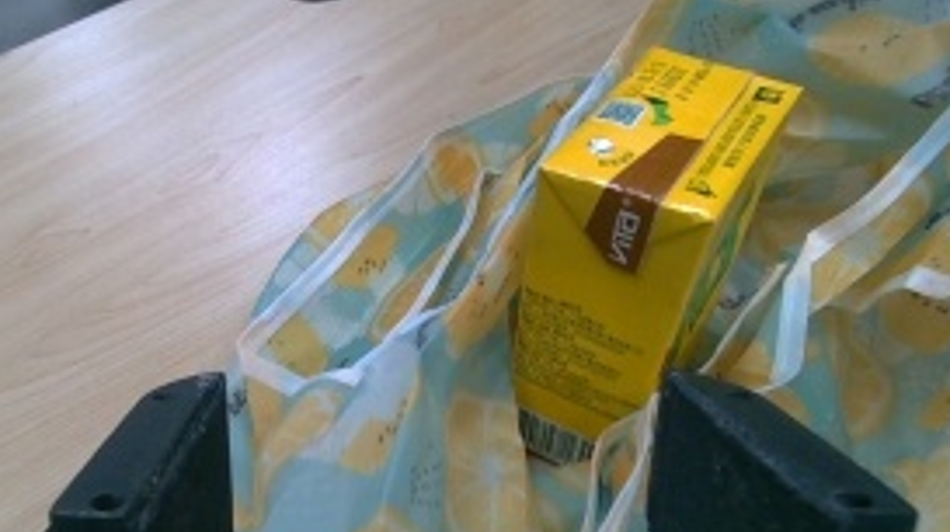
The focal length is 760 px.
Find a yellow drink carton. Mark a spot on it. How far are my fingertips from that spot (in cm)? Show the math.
Where the fingertips would meet: at (430, 433), depth ≈ 11.4 cm
Yellow drink carton: at (655, 172), depth ≈ 16.4 cm
Forward = object depth − fingertip depth = 16.4 − 11.4 = 5.0 cm
Right of the fingertips ≈ 5.4 cm
Down from the fingertips ≈ -5.4 cm
Distance = √(forward² + right² + down²) = √(5.0² + 5.4² + (-5.4)²) = 9.1 cm
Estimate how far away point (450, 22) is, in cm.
43.6
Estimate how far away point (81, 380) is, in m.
0.280
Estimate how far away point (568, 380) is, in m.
0.210
